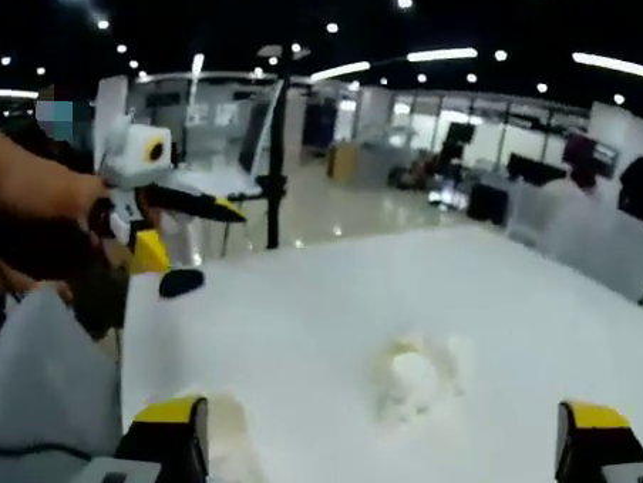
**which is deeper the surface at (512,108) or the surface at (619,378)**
Probably the surface at (512,108).

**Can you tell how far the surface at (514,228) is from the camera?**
Maybe 189.9 centimeters.

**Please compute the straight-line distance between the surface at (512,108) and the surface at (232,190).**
About 575.1 centimeters, straight-line.

